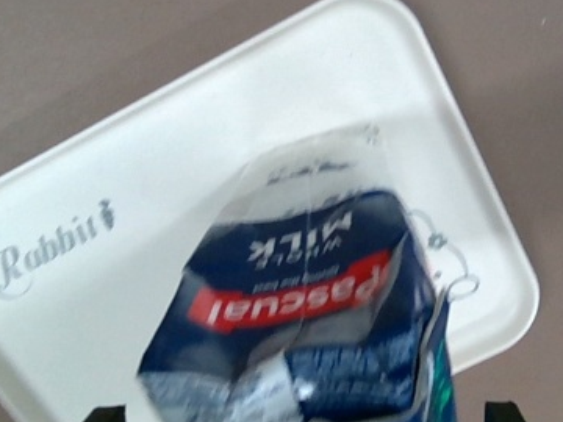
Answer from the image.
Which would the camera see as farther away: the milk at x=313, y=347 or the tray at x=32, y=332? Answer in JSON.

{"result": "tray"}

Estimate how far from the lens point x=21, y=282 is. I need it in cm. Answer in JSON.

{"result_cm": 35.2}

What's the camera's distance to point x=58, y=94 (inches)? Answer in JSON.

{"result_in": 12.8}

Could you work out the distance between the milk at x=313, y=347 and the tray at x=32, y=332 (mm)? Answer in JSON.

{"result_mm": 269}

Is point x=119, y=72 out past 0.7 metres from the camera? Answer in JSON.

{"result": false}

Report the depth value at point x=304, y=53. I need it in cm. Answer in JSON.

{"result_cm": 30.1}

